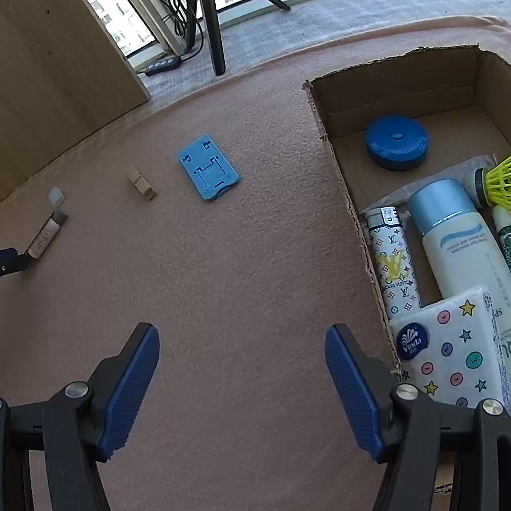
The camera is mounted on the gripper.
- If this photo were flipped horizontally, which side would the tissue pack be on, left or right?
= left
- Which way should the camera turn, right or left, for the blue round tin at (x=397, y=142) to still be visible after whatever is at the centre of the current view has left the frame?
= right
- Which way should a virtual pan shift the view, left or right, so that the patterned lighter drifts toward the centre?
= right
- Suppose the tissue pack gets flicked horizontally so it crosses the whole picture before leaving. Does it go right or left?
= left
